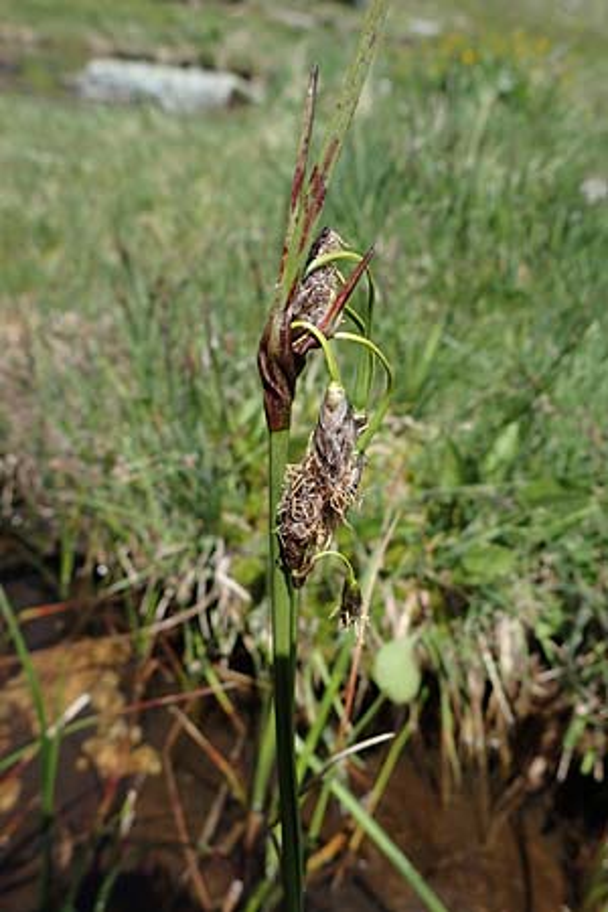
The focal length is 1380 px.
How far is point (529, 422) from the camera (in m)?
0.359
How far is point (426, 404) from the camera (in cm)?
38.7
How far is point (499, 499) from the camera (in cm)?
34.0
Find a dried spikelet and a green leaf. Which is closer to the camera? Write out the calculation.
Dried spikelet: at (321, 485), depth ≈ 13.6 cm
Green leaf: at (398, 669), depth ≈ 28.1 cm
Depths: 13.6 < 28.1
Closer to the camera: dried spikelet
